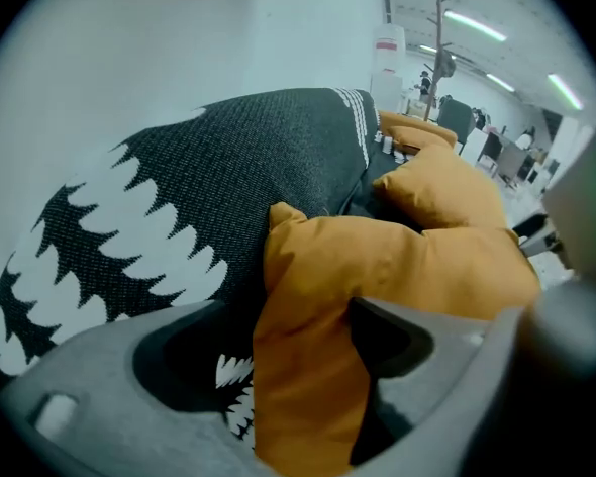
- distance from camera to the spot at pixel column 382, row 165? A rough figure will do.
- 54cm
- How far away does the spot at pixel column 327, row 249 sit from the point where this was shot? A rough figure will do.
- 12cm
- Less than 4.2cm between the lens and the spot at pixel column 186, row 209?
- no
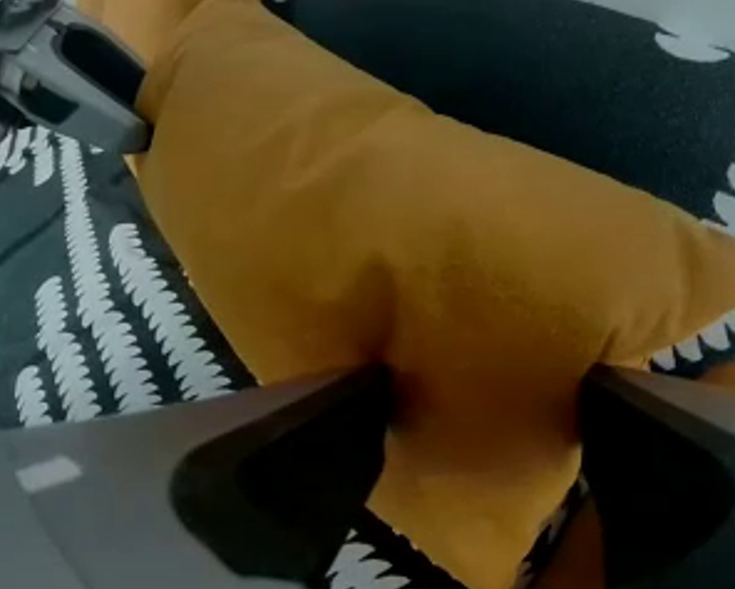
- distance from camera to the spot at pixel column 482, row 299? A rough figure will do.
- 9cm
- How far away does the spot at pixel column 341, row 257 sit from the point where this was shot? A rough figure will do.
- 11cm
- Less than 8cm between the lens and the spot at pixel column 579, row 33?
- no
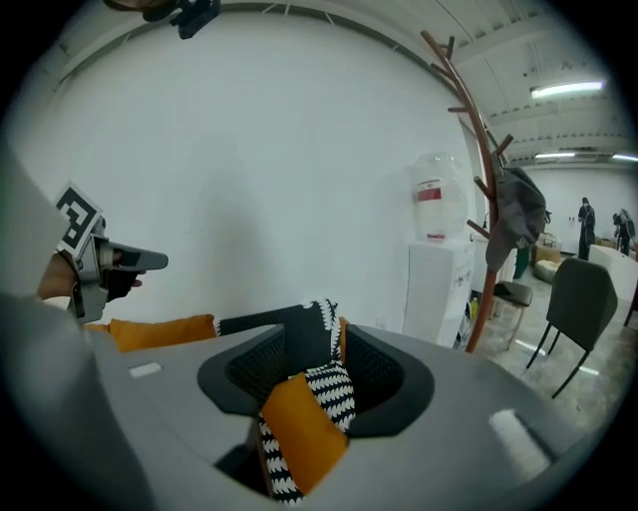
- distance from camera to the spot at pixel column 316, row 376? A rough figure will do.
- 51cm
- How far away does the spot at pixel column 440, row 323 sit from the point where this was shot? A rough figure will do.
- 64cm
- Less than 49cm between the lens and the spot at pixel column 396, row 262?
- no
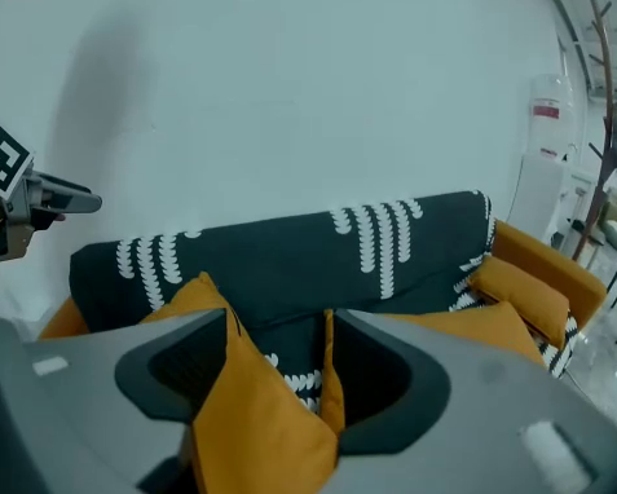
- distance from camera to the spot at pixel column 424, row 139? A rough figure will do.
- 53cm
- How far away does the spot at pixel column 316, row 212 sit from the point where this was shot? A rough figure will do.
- 53cm
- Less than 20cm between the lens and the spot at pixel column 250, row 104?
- no
